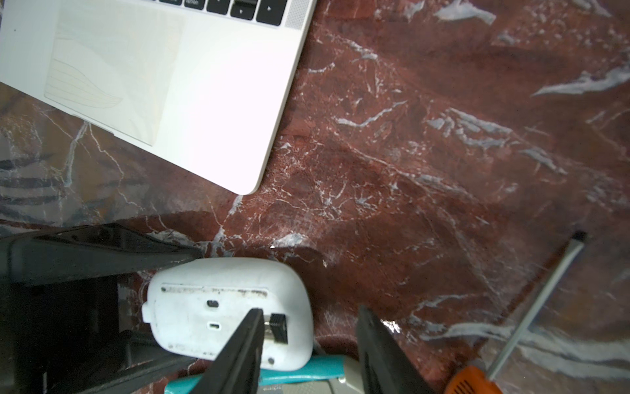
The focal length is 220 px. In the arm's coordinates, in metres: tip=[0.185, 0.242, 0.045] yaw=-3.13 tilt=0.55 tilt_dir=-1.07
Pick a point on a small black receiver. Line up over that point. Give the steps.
Small black receiver: at (280, 327)
Spot straight below the gripper: (328, 286)
Offset right in the picture ≈ -0.019 m
Offset up in the picture ≈ -0.011 m
Picture right, in the arm's axes = (cos(yaw), sin(yaw)) = (cos(-3.13), sin(-3.13)) = (-1.000, -0.012)
Picture up, in the arm's axes = (-sin(yaw), cos(yaw)) = (0.012, -1.000)
Move = offset right × picture right + offset up × picture up = -0.019 × (-1.000, -0.012) + (-0.011) × (0.012, -1.000) = (0.019, 0.011) m
New position = tip + move = (0.185, 0.242) + (0.019, 0.011) = (0.204, 0.253) m
Length of the move = √(0.019² + 0.011²) = 0.022 m
Lined up already (within 0.02 m)? 0.022 ≥ 0.02, so no
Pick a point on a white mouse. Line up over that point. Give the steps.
White mouse: at (204, 307)
Spot straight below the gripper: (328, 286)
Offset right in the picture ≈ -0.066 m
Offset up in the picture ≈ -0.008 m
Picture right, in the arm's axes = (cos(yaw), sin(yaw)) = (cos(-3.13), sin(-3.13)) = (-1.000, -0.012)
Picture up, in the arm's axes = (-sin(yaw), cos(yaw)) = (0.012, -1.000)
Move = offset right × picture right + offset up × picture up = -0.066 × (-1.000, -0.012) + (-0.008) × (0.012, -1.000) = (0.066, 0.009) m
New position = tip + move = (0.185, 0.242) + (0.066, 0.009) = (0.251, 0.251) m
Length of the move = √(0.066² + 0.009²) = 0.067 m
Lined up already (within 0.02 m)? 0.067 ≥ 0.02, so no
